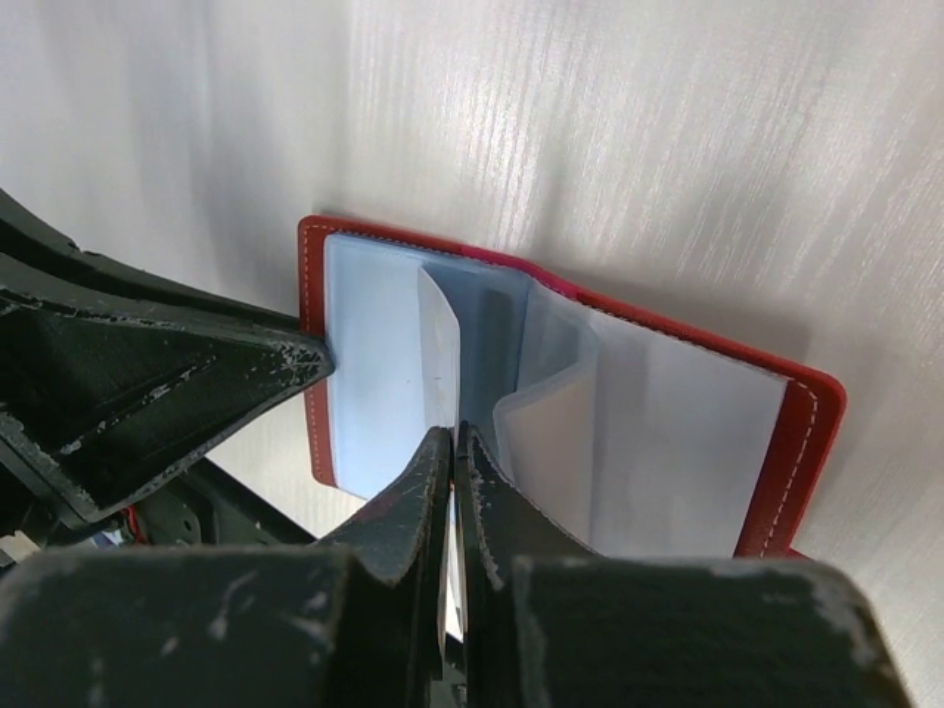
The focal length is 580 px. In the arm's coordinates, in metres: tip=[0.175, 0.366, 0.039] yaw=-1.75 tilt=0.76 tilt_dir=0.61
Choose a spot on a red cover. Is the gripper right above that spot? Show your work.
Red cover: at (814, 398)
Going straight down, the gripper lands at: (501, 406)
Error right in the picture ≈ 0.076 m
Error up in the picture ≈ 0.021 m
Picture right, in the arm's axes = (cos(yaw), sin(yaw)) = (cos(-1.75), sin(-1.75)) = (-0.178, -0.984)
Picture up, in the arm's axes = (-sin(yaw), cos(yaw)) = (0.984, -0.178)
Move = error right × picture right + error up × picture up = 0.076 × (-0.178, -0.984) + 0.021 × (0.984, -0.178) = (0.007, -0.079) m
Target = tip + move = (0.175, 0.366) + (0.007, -0.079) = (0.182, 0.287) m
Distance to move = √(0.007² + (-0.079)²) = 0.079 m
Lined up (within 0.02 m)? 0.079 ≥ 0.02, so no
